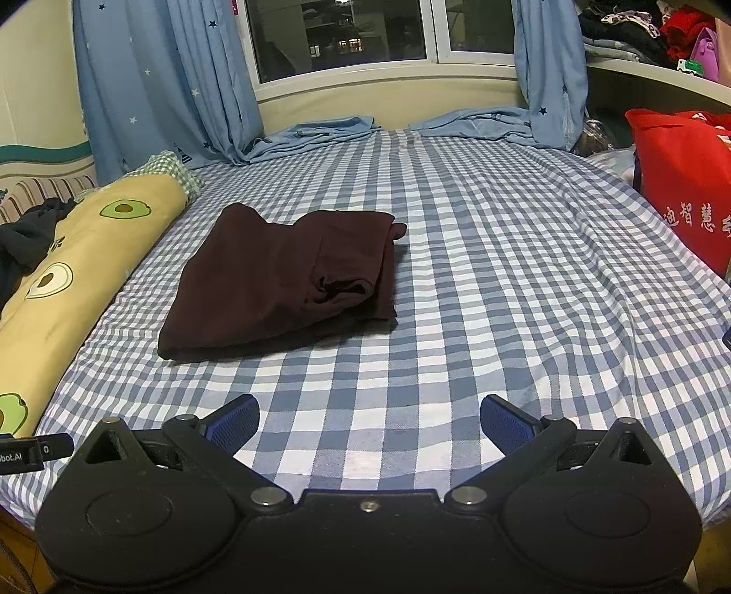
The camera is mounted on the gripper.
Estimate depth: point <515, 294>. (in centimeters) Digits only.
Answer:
44.8
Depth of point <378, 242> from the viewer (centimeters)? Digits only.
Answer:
45.9
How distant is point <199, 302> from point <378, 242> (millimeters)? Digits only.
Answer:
260
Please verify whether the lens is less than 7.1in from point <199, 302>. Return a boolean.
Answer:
False
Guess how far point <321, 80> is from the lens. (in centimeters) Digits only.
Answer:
118.5
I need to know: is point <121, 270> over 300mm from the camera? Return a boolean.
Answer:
True
